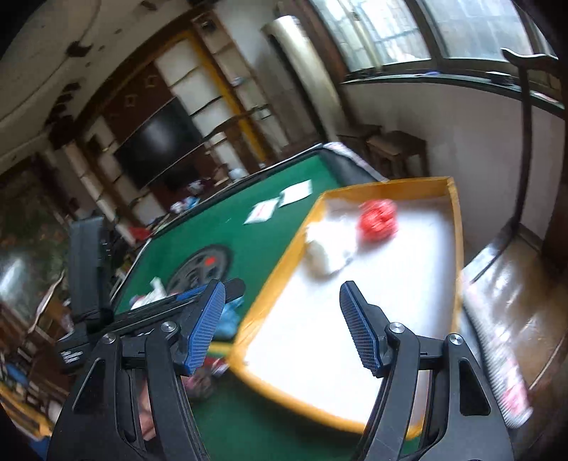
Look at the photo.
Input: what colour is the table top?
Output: the table top is green.
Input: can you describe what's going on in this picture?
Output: a black gripper with blue-lined fingers is held over a table in a room with big windows, and the view is tilted. a white tray with a yellow rim sits on the table with a white item and a red item inside, and there's some clutter nearby. a dark screen and shelves are in the background, with wooden furniture around the room.
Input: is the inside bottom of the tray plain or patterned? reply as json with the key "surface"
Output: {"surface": "plain"}
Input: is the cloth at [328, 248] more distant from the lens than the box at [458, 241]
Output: yep
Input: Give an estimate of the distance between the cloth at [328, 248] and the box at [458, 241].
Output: Measured point to point, the cloth at [328, 248] and the box at [458, 241] are 0.171 metres apart.
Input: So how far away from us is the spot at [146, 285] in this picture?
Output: As far as I can tell, the spot at [146, 285] is 0.590 metres from the camera.
